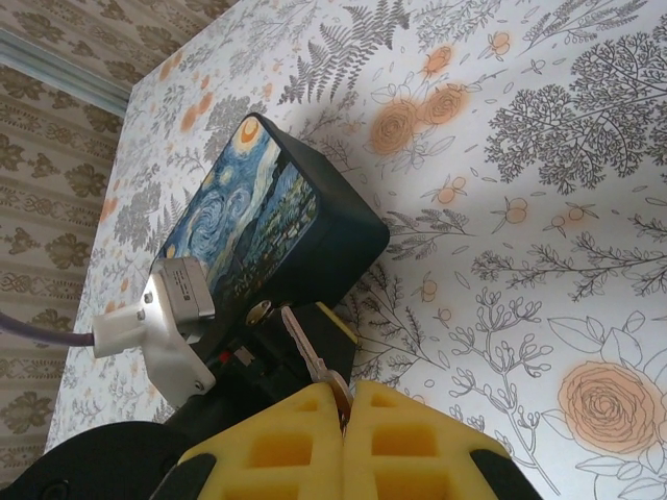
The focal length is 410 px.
Depth of pixel 552,356 from the viewer in cm? Answer in a sentence. -> That's 20.1 cm.
what depth is pixel 42,297 at
Measure in cm. Answer in a sentence. -> Its depth is about 71.5 cm.
pixel 164,255 further than 20 cm from cam
Reply YES or NO. -> YES
is pixel 400,441 closer than 4 cm to the camera
Reply YES or NO. -> NO
Which of pixel 604,165 and pixel 126,158 is at the greater distance from the camera? Answer in a sentence. -> That would be pixel 126,158.
Pixel 644,170 — depth in cm? Tell me briefly. -> 19.3 cm or so.
So how far is pixel 126,158 from pixel 604,165 in cm? Tell me briefly. -> roughly 71.8 cm
